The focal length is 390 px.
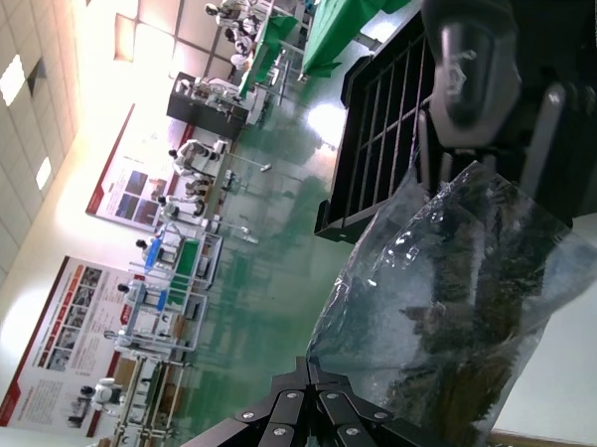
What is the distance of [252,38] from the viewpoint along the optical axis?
5875 mm

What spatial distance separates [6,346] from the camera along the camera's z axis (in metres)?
5.929

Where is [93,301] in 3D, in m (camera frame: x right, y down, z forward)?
(-3.435, 1.310, 6.438)

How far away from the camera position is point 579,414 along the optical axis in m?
0.356

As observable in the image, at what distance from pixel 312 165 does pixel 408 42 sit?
311.9 cm

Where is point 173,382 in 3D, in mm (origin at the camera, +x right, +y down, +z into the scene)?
(-1874, 2388, 5759)

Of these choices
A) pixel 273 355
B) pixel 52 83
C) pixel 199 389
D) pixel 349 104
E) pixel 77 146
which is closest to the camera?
pixel 349 104

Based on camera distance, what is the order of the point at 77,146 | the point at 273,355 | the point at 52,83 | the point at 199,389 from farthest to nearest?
1. the point at 77,146
2. the point at 52,83
3. the point at 199,389
4. the point at 273,355

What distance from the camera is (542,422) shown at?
38.2 centimetres

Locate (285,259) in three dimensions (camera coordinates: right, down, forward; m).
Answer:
(-0.118, 0.330, 3.549)

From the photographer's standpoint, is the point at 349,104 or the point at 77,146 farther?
the point at 77,146

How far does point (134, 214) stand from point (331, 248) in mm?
5200

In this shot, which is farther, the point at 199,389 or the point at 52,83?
the point at 52,83

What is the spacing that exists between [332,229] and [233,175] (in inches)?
271.75

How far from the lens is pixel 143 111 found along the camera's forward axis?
7335mm

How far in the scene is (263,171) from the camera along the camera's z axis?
545.0 centimetres

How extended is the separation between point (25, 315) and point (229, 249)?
3520 mm

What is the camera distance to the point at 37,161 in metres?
6.009

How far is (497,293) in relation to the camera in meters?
0.174

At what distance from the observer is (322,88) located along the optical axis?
4.287m

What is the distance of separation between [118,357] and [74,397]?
867 mm

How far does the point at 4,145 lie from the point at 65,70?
1.634 metres

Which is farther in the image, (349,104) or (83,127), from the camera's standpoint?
(83,127)
